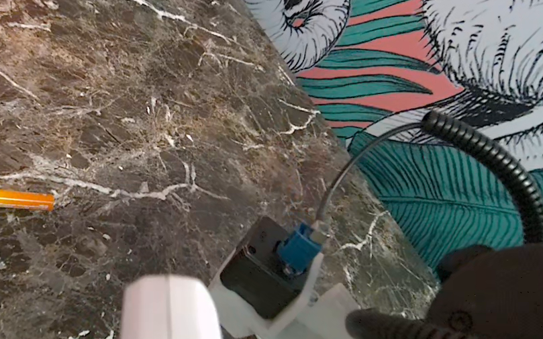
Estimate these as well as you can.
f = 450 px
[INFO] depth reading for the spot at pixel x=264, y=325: 21.0 centimetres.
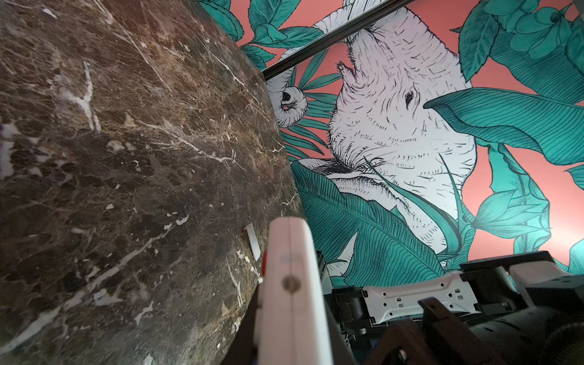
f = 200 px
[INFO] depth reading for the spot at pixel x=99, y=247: 17.1 centimetres.
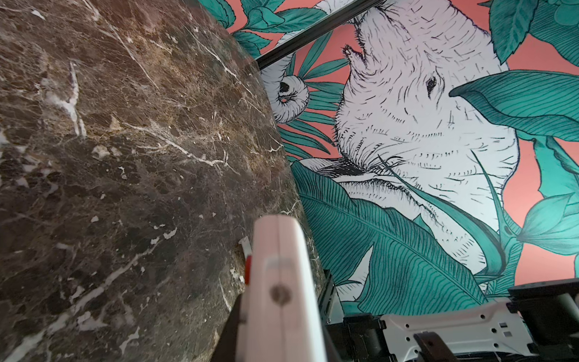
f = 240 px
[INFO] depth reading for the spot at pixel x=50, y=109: 18.0 centimetres.
